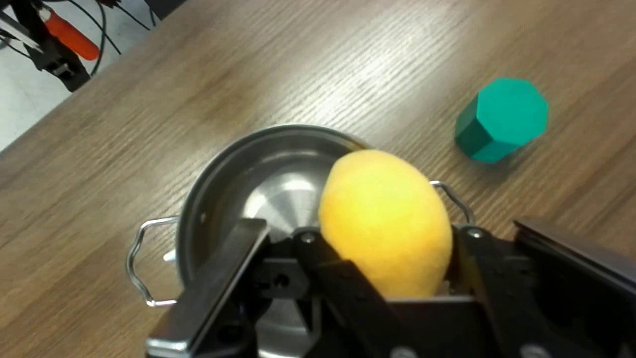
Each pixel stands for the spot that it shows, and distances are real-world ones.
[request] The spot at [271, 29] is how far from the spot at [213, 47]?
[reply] 1.7 inches.
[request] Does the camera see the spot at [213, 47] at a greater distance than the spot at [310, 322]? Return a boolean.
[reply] True
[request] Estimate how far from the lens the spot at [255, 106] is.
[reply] 10.0 inches.
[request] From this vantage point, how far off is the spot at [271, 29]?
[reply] 10.5 inches.
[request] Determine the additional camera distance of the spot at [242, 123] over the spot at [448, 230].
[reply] 5.0 inches.
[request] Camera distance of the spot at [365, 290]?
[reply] 3.6 inches.
